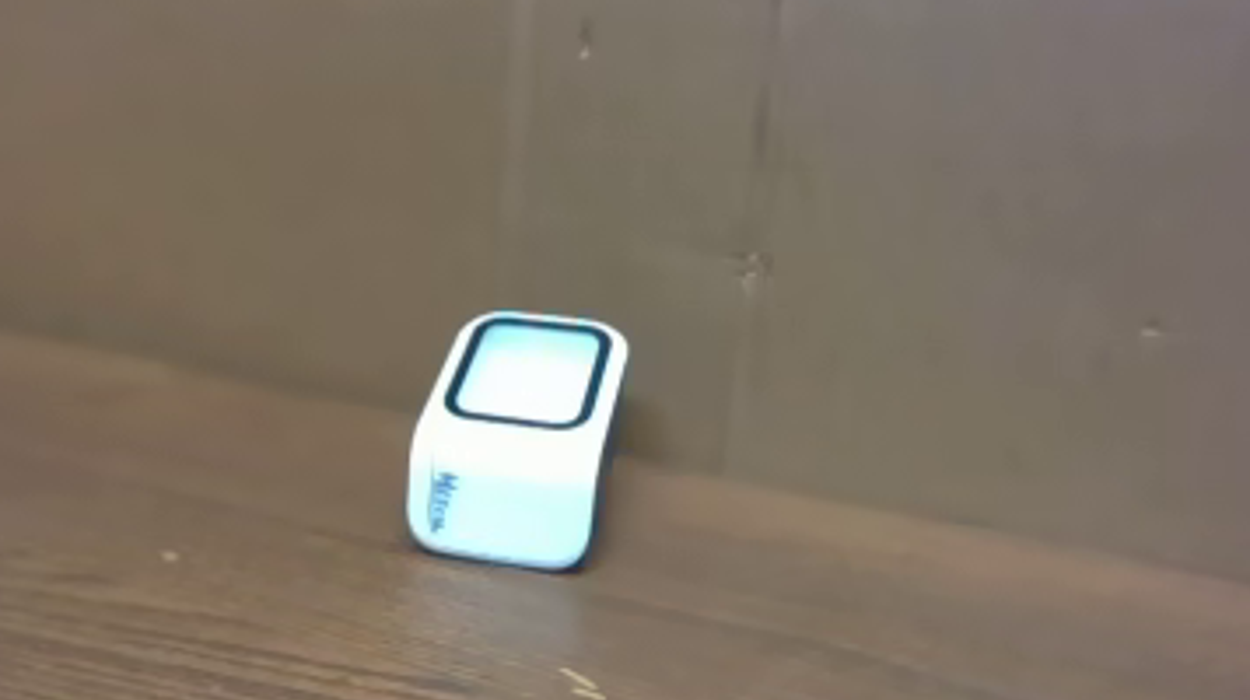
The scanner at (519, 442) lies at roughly 53 cm from the camera.
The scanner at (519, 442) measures 9 cm across.
